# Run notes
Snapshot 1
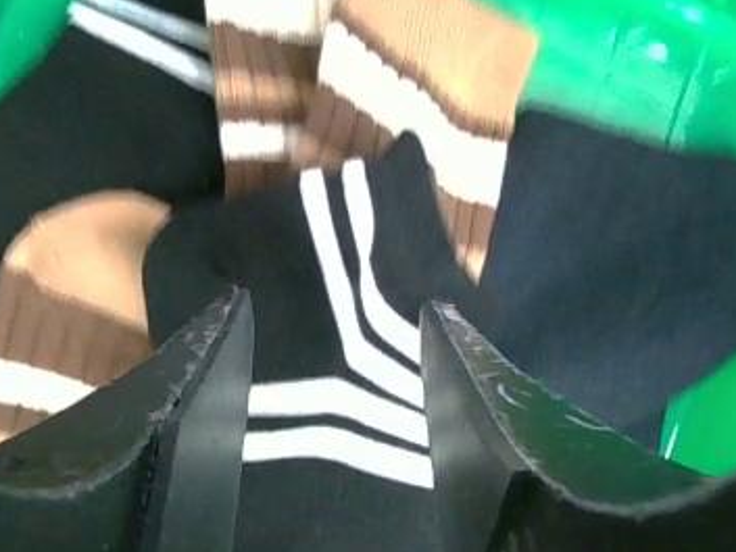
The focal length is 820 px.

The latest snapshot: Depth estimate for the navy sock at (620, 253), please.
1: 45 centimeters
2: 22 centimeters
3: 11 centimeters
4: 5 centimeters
2: 22 centimeters
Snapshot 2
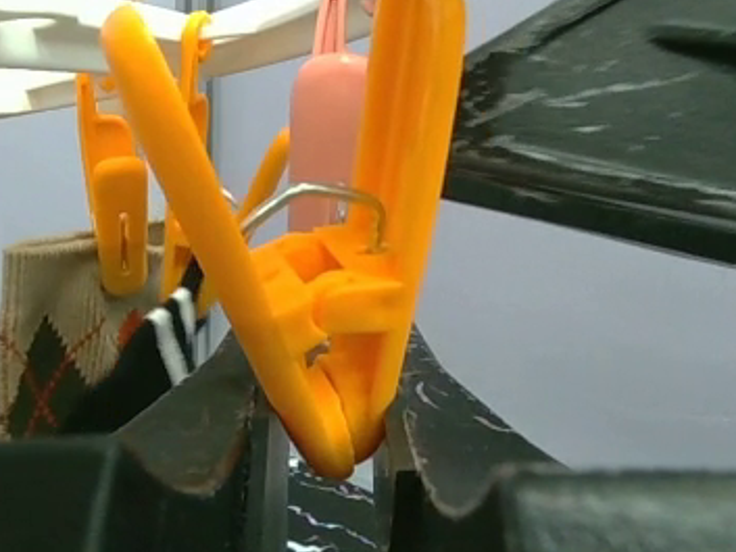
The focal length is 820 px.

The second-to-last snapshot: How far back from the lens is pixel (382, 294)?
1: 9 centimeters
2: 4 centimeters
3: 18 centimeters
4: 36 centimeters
3: 18 centimeters
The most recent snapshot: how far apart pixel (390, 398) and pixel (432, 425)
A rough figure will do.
1 centimeter
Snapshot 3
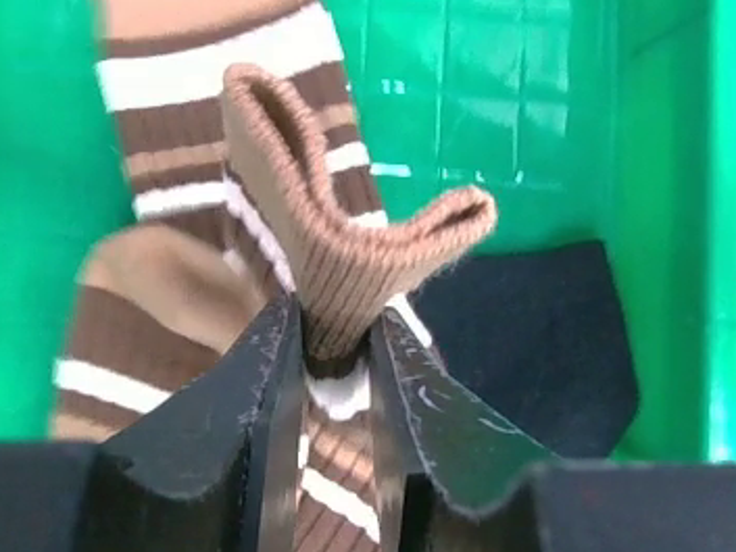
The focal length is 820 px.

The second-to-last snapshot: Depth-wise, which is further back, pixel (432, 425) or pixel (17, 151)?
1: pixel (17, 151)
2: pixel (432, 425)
1: pixel (17, 151)
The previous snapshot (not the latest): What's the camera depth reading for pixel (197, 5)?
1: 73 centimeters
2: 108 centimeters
1: 73 centimeters
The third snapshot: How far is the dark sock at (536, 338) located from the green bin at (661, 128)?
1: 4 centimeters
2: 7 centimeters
2: 7 centimeters
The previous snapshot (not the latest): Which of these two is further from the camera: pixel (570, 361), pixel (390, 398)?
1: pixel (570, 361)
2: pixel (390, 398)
1: pixel (570, 361)
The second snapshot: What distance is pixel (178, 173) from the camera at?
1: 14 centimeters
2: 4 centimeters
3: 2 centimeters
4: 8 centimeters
4: 8 centimeters
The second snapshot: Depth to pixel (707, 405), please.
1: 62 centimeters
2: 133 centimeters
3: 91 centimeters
1: 62 centimeters
